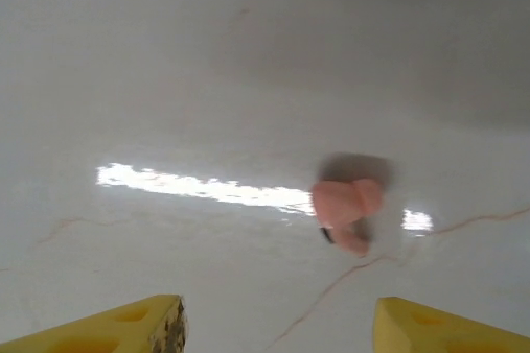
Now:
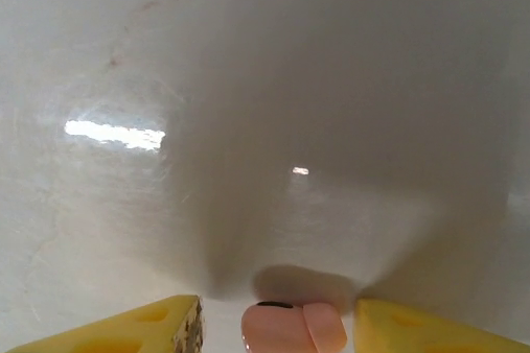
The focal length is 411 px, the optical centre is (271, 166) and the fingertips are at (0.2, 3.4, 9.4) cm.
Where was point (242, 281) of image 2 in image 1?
[308, 164]
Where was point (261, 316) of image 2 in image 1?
[325, 188]
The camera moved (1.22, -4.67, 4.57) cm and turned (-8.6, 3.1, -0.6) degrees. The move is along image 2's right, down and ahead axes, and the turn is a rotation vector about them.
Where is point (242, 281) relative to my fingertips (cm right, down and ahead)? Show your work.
In image 1: (308, 164)
Lens distortion: small
With the camera's turn undone = (308, 164) rotated by (8.6, -3.1, 0.6) degrees = (286, 102)
Disparity in y = 102 - 281 = -179 px
Pixels from centre = 102 - 166 = -64 px
Depth = (focal length * move down - pixels from centre * move ahead) / disparity = (411 * (-4.67) - (-64) * 4.57) / (-179) = (-1919.37 - (-292.48)) / (-179) = -1626.89 / (-179) = 9.1 cm
Right of the camera = (x - centre x) * depth / focal length = (242 - 271) * 9.1 / 411 = -0.6 cm
Down from the camera = (y - centre y) * depth / focal length = (281 - 166) * 9.1 / 411 = 2.5 cm
From the fingertips = (right, down, depth) - fingertips = (-0.6, 2.5, 9.1) - (0.2, 3.4, 9.4) = (-0.8, -0.9, -0.3) cm
Is that point where the fingertips would close? yes
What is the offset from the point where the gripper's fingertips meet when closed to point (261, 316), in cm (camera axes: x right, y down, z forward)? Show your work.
In image 1: (325, 188)
Lens distortion: small
With the camera's turn undone = (325, 188) rotated by (8.6, -3.1, 0.6) degrees = (303, 127)
Disparity in y = 127 - 316 = -189 px
Pixels from centre = 127 - 166 = -39 px
Depth = (focal length * move down - pixels from centre * move ahead) / disparity = (411 * (-4.67) - (-39) * 4.57) / (-189) = (-1919.37 - (-178.23)) / (-189) = -1741.14 / (-189) = 9.2 cm
Right of the camera = (x - centre x) * depth / focal length = (261 - 271) * 9.2 / 411 = -0.2 cm
Down from the camera = (y - centre y) * depth / focal length = (316 - 166) * 9.2 / 411 = 3.4 cm
From the fingertips = (right, down, depth) - fingertips = (-0.2, 3.4, 9.2) - (0.2, 3.4, 9.4) = (-0.4, 0.0, -0.2) cm
Is that point where the fingertips would close? yes
